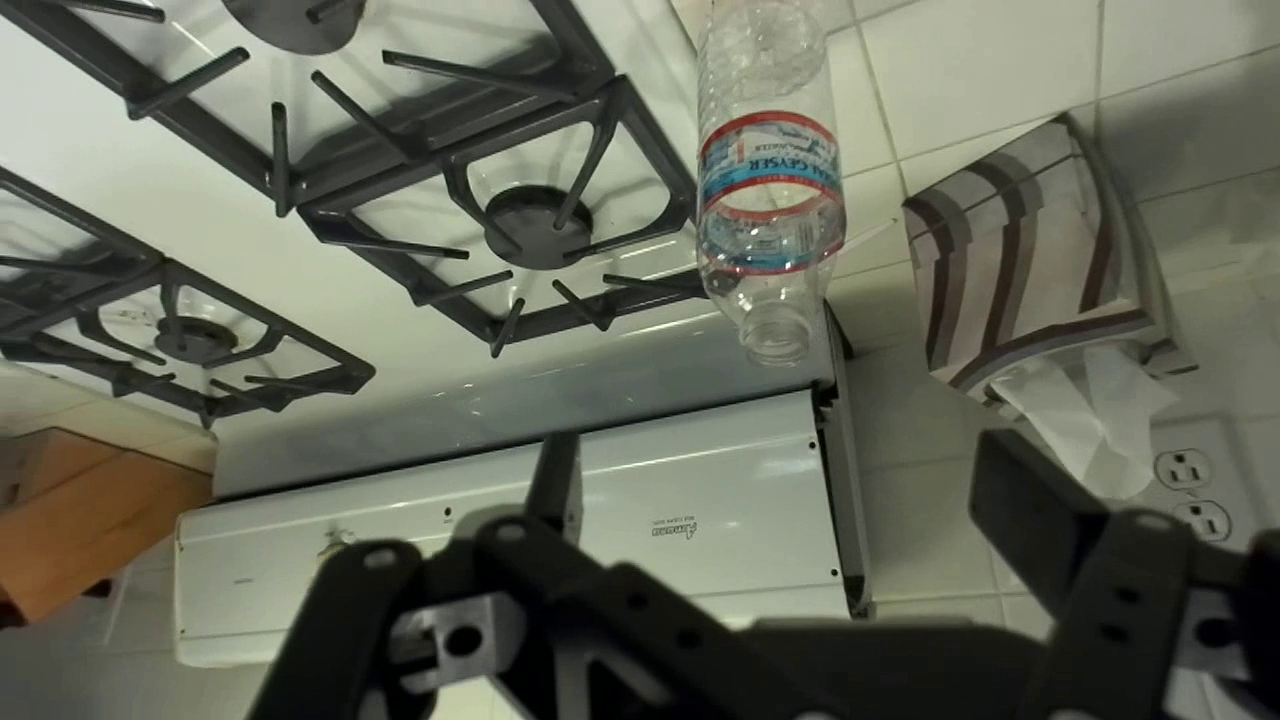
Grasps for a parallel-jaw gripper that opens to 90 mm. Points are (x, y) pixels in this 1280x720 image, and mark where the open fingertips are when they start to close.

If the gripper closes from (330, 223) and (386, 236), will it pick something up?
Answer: No

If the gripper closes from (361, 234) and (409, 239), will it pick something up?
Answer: No

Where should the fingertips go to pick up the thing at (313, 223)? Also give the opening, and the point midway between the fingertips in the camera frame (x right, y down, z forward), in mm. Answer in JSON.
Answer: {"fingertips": [[382, 214], [384, 254]], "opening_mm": 50, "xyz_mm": [-190, -94, 531]}

